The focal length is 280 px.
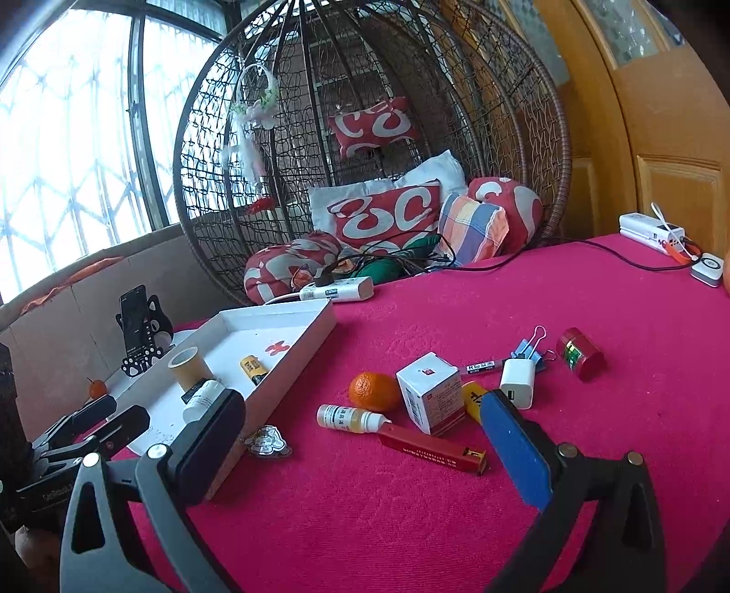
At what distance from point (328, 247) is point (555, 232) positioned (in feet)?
1.987

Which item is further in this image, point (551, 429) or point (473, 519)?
point (551, 429)

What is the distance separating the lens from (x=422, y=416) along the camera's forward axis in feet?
0.593

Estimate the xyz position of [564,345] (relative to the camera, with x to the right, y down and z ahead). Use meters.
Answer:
(0.169, 0.031, 0.189)

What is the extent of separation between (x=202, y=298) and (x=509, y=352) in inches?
34.00

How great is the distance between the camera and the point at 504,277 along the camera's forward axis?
382 millimetres

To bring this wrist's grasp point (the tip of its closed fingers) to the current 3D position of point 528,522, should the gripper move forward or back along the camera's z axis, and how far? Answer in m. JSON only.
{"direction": "back", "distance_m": 0.029}

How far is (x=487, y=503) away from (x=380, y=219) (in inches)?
33.23

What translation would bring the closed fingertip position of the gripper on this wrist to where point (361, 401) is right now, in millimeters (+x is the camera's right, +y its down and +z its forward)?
(-2, 36, 83)

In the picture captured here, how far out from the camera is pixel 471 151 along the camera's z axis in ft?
2.600

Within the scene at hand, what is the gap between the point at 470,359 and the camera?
251 mm

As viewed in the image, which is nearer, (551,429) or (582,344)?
(551,429)

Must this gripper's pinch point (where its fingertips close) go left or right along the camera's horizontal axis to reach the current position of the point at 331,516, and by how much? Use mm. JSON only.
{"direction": "left", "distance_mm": 21}

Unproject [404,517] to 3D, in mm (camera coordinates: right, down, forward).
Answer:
(26, 126, 134)

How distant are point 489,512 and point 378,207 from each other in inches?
34.75

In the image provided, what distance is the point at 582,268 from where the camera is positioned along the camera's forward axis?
0.320 m

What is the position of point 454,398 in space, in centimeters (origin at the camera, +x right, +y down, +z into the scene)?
(6.3, 6.2, 17.7)

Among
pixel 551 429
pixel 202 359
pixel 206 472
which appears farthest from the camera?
pixel 202 359

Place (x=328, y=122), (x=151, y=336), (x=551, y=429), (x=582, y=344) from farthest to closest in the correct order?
1. (x=328, y=122)
2. (x=151, y=336)
3. (x=582, y=344)
4. (x=551, y=429)

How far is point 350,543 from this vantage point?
0.125 metres

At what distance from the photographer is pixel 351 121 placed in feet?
2.869

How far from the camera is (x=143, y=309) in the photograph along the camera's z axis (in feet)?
1.431

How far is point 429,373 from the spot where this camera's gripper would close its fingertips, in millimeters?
68

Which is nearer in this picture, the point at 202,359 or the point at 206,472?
the point at 206,472

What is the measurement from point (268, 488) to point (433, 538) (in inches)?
5.02

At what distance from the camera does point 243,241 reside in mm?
772

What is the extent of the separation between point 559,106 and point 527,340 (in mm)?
521
